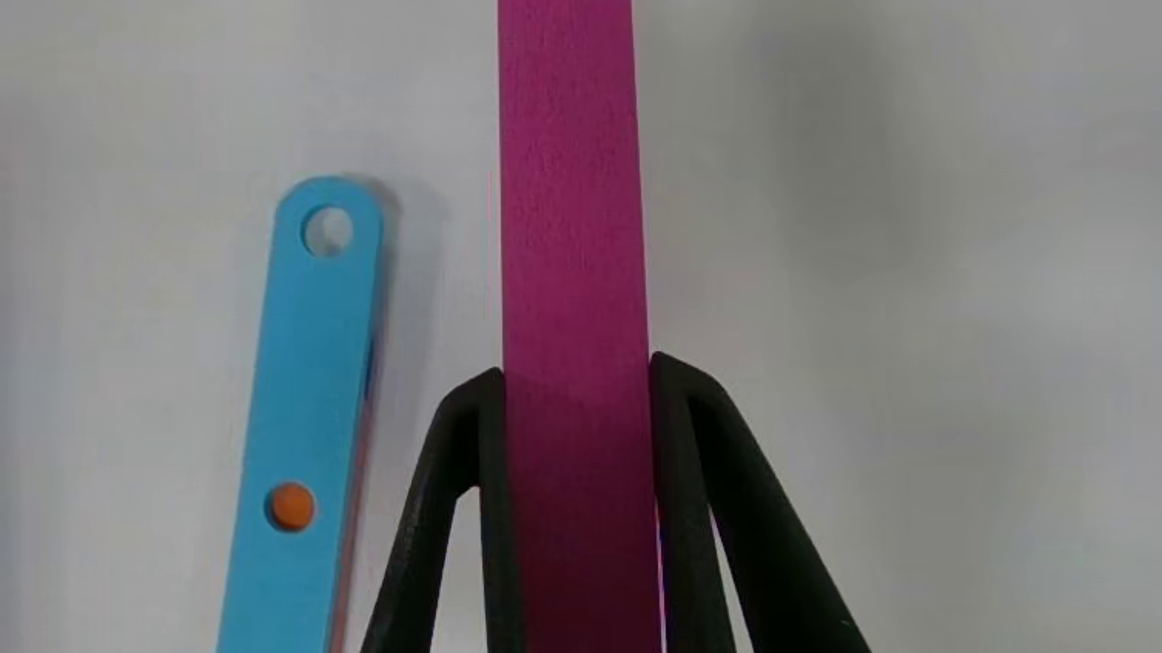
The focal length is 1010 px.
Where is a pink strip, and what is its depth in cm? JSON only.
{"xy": [570, 185], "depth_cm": 13.0}
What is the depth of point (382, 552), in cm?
19.0
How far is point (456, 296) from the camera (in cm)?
18.9
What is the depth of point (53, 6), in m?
0.20
